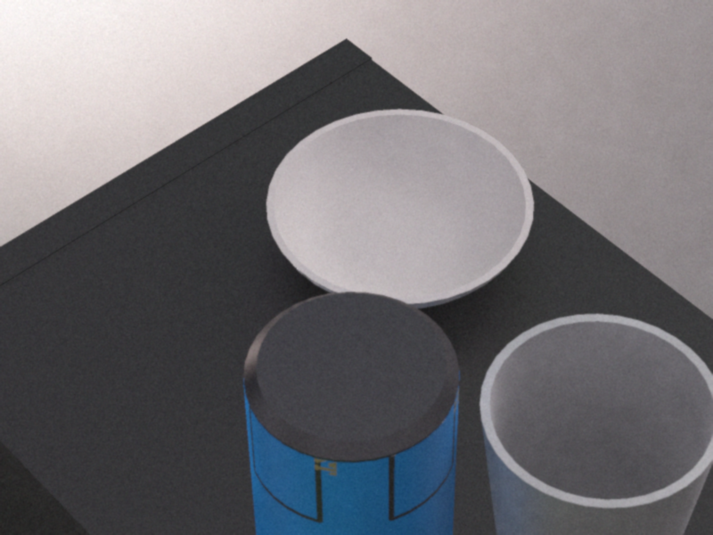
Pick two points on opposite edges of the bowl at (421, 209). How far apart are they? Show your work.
Physical size ~ 10.4 cm
Endpoints: (271, 183), (529, 228)
Apparent size = sqrt((529 - 271)**2 + (228 - 183)**2) = 262 px
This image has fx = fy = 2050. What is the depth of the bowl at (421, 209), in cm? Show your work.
Distance = focal length * physical size / apparent size = 2050 * 10.4 / 262 = 81.4 cm
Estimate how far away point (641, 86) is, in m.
1.287
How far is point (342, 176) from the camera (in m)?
0.835
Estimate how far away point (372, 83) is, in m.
0.884
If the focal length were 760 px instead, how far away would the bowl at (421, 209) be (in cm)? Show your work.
Distance = focal length * physical size / apparent size = 760 * 10.4 / 262 = 30.2 cm
